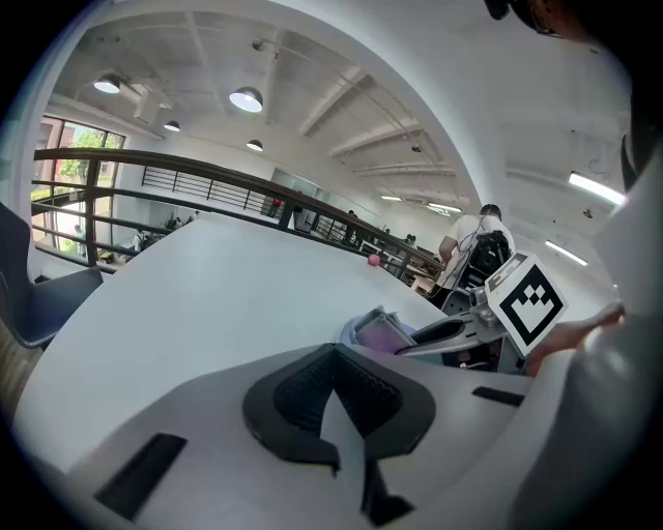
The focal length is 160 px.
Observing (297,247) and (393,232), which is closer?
(297,247)

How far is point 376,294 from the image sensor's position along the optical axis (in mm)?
515

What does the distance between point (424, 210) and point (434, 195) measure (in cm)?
71.8

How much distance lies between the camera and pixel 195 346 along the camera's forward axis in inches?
5.05

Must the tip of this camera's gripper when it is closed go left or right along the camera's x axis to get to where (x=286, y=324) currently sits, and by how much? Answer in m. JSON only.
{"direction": "left", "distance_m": 0.077}

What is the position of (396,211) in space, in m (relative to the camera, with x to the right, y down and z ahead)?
(2.575, -2.253, 5.757)

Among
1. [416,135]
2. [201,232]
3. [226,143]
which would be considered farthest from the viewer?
[226,143]

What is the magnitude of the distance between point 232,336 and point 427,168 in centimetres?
522.1

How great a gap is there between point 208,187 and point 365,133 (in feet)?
18.393

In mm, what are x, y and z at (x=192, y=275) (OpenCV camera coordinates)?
(-242, 13, 221)

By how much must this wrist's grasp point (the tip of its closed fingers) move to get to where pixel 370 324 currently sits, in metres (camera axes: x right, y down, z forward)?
(0.043, 0.020, 0.083)

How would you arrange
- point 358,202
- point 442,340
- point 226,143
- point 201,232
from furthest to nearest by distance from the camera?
point 358,202, point 226,143, point 201,232, point 442,340

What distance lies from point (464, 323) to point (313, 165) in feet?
22.441

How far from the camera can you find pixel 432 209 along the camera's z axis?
4.854 meters

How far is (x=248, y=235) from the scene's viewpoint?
1.770 feet

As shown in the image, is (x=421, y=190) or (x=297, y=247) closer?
(x=297, y=247)

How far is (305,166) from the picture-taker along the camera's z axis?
5.441 metres

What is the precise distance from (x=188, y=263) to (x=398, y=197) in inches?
263.00

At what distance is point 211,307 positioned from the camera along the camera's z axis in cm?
18.8

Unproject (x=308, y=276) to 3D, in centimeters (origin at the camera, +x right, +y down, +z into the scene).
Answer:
(-6.3, 2.4, 42.6)

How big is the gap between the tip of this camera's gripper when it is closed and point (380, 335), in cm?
10.4

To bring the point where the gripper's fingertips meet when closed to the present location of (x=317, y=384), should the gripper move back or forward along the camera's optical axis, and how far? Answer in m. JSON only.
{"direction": "back", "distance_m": 0.025}

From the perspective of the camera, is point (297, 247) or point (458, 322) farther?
point (297, 247)

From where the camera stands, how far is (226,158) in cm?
420.1

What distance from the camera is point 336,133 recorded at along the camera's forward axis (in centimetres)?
416.7

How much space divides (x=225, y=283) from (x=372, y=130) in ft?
16.825

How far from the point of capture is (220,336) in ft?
0.512
